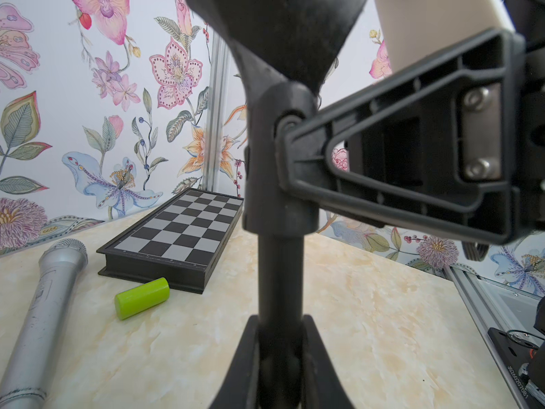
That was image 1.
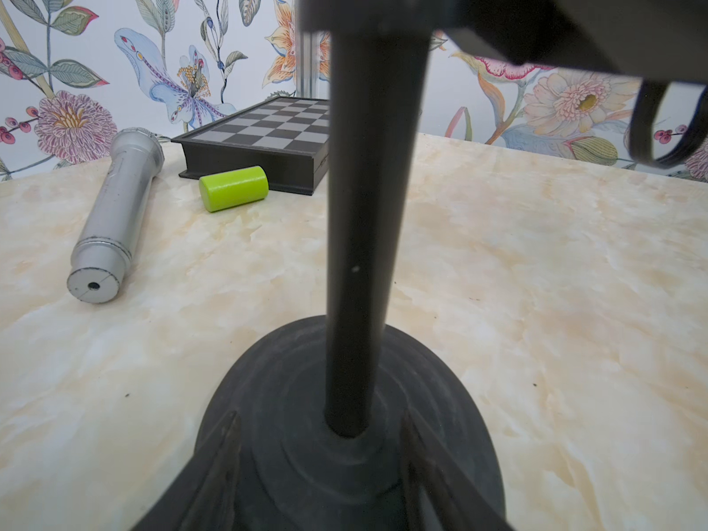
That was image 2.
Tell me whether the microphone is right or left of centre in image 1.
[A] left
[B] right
[A] left
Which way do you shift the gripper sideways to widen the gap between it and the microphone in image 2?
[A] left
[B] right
[B] right
